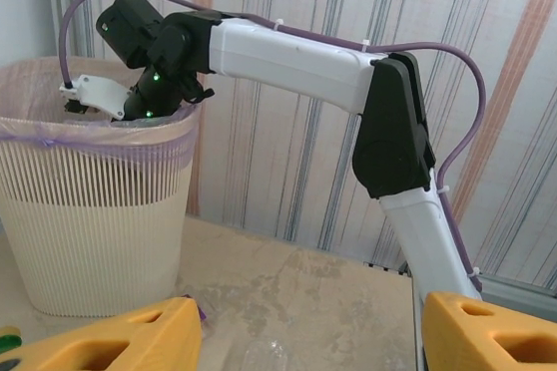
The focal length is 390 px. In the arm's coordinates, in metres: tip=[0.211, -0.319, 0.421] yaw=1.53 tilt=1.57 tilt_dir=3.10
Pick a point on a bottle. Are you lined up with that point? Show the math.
Bottle: pixel (265, 365)
Going straight down, the gripper lands: below the picture
Gap right in the picture: about 0.004 m
Gap up in the picture: about 0.239 m
Picture right, in the arm's axes = (cos(yaw), sin(yaw)) = (cos(1.53), sin(1.53)) = (0.041, 0.999)
Picture up, in the arm's axes = (-sin(yaw), cos(yaw)) = (-0.999, 0.041)
Move = gap right * picture right + gap up * picture up = 0.004 * (0.041, 0.999) + 0.239 * (-0.999, 0.041) = (-0.239, 0.014) m
Goal = tip + move = (0.211, -0.319) + (-0.239, 0.014) = (-0.028, -0.305) m
Distance to move = sqrt((-0.239)^2 + 0.014^2) = 0.239 m
Lined up (within 0.02 m)? 0.239 >= 0.02, so no
